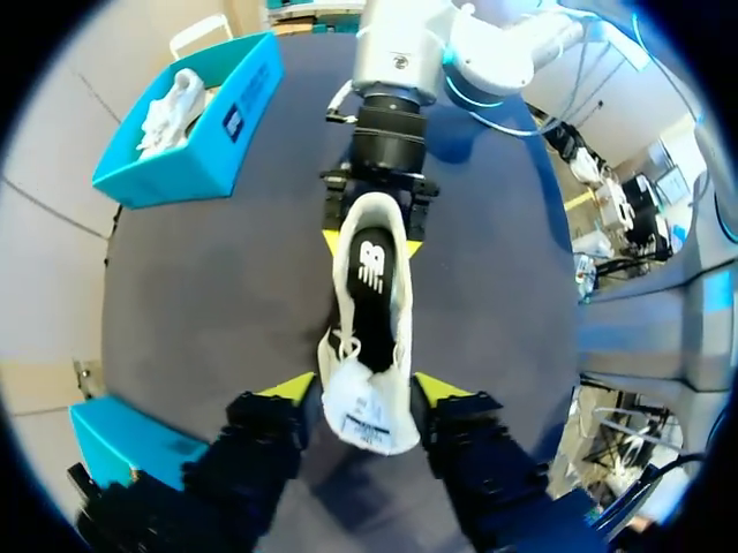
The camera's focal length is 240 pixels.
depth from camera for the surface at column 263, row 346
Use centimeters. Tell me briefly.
I'd estimate 30.3 cm.

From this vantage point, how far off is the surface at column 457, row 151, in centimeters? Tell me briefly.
I'd estimate 37.5 cm.

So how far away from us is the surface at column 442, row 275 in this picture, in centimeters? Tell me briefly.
33.3 cm or so.

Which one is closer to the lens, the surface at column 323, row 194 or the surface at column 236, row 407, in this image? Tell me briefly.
It looks like the surface at column 236, row 407 is nearer.

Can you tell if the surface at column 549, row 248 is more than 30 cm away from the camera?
yes

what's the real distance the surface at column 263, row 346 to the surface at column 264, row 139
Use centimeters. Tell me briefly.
35.2 cm or so.

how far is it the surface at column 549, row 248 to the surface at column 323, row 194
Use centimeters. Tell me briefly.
The distance is about 40.8 cm.

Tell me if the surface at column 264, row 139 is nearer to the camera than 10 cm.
no

